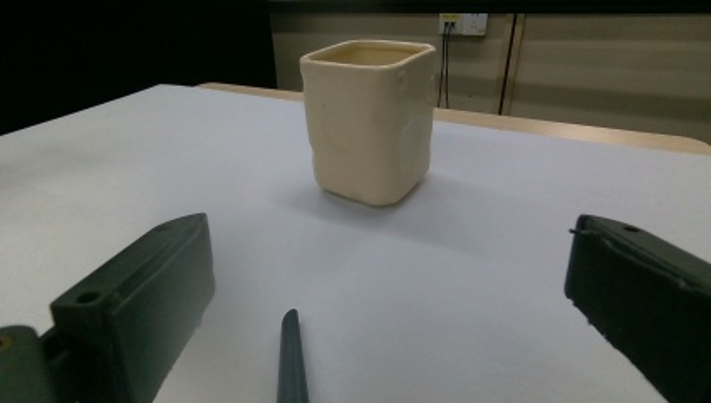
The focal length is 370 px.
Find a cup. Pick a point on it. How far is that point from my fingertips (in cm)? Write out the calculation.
Where the fingertips would meet: at (383, 221), depth ≈ 11.2 cm
Cup: at (369, 78), depth ≈ 22.7 cm
Forward = object depth - fingertip depth = 22.7 - 11.2 = 11.5 cm
Right of the fingertips ≈ 0.1 cm
Down from the fingertips ≈ -8.3 cm
Total distance = sqrt(forward^2 + right^2 + down^2) = sqrt(11.5^2 + 0.1^2 + (-8.3)^2) = 14.2 cm
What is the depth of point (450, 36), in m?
1.37
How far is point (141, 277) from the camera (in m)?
0.06
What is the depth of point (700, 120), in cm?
113.1
